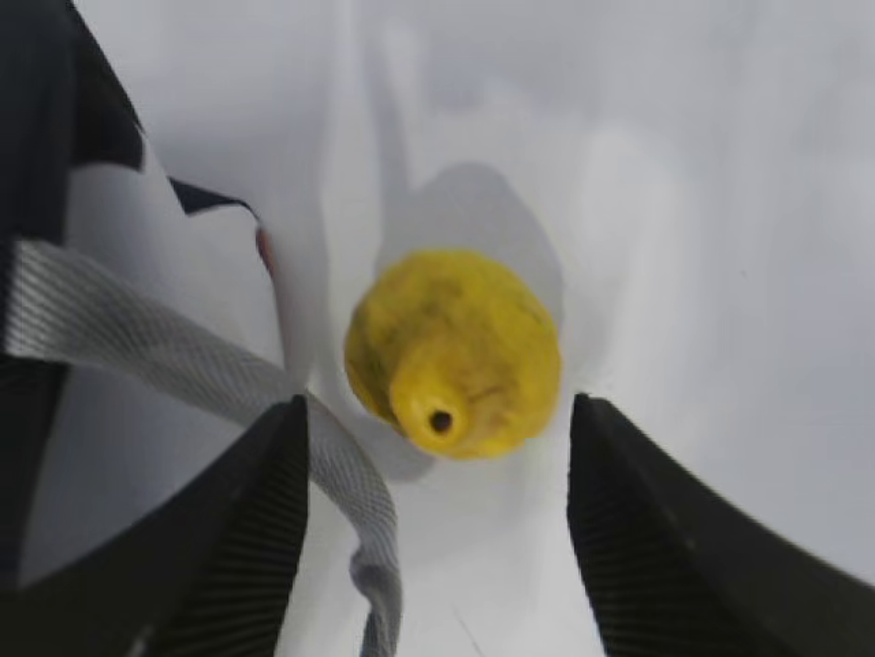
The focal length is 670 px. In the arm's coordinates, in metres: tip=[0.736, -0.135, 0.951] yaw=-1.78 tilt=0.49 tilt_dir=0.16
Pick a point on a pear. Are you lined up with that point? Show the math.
Pear: pixel (454, 355)
Going straight down, the gripper lands at: (471, 405)
Gap right in the image ≈ -0.005 m
Gap up in the image ≈ 0.013 m
Image right, in the arm's axes = (cos(yaw), sin(yaw)) = (cos(-1.78), sin(-1.78)) = (-0.208, -0.978)
Image up, in the arm's axes = (-sin(yaw), cos(yaw)) = (0.978, -0.208)
Move = gap right × image right + gap up × image up = -0.005 × (-0.208, -0.978) + 0.013 × (0.978, -0.208) = (0.014, 0.002) m
Target = tip + move = (0.736, -0.135) + (0.014, 0.002) = (0.750, -0.133) m
Length of the move = √(0.014² + 0.002²) = 0.014 m
Lined up (within 0.02 m)? 0.014 < 0.02, so yes
